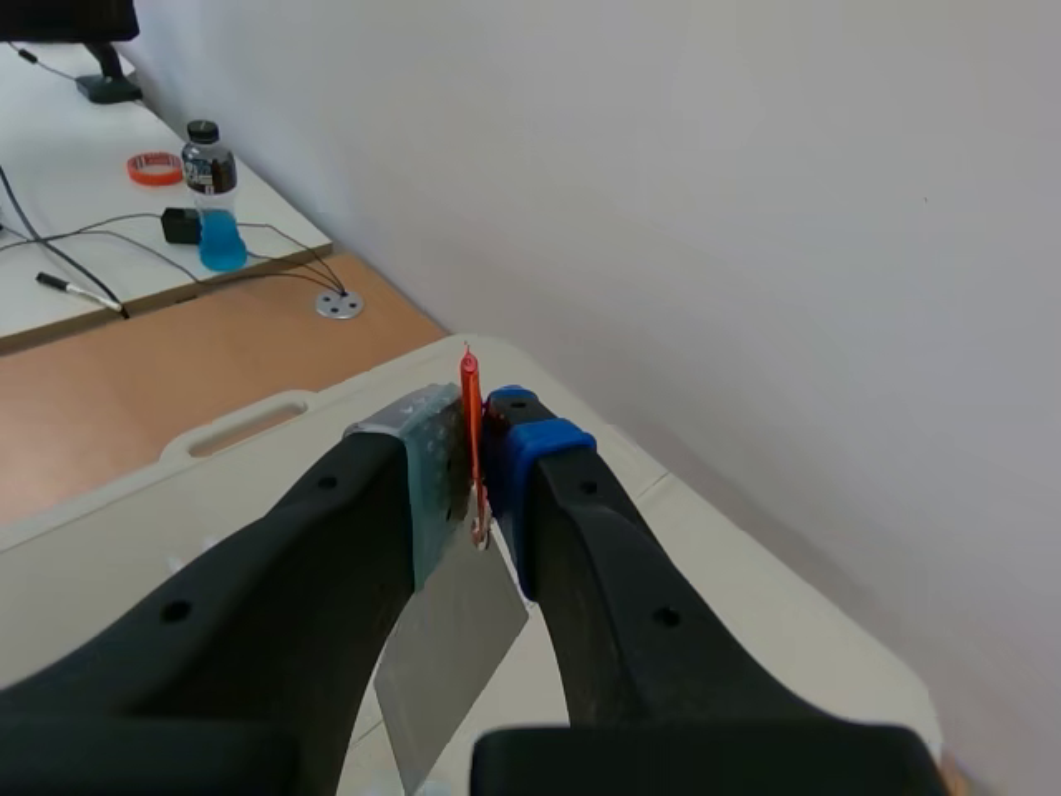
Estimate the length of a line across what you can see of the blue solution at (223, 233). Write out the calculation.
Real size ≈ 9.1 cm
Edges: (223, 211), (223, 271)
Size in the image = 271 − 211 = 60 px
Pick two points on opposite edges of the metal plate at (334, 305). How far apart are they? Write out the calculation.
Real size ≈ 7.1 cm
Edges: (315, 303), (361, 307)
Size in the image = √((361 − 315)² + (307 − 303)²) = 46 px
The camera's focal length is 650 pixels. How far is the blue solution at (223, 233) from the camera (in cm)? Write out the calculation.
Distance = focal length × real size / size in the image = 650 × 9.1 / 60 = 98.6 cm
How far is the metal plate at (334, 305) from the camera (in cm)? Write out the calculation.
Distance = focal length × real size / size in the image = 650 × 7.1 / 46 = 100.3 cm
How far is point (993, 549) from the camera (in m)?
0.561
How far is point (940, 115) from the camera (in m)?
0.464
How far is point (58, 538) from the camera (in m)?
0.447
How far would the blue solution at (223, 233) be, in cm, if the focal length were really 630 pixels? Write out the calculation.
Distance = focal length × real size / size in the image = 630 × 9.1 / 60 = 95.5 cm
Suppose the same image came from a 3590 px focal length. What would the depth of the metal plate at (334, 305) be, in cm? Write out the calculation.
Distance = focal length × real size / size in the image = 3590 × 7.1 / 46 = 554.1 cm
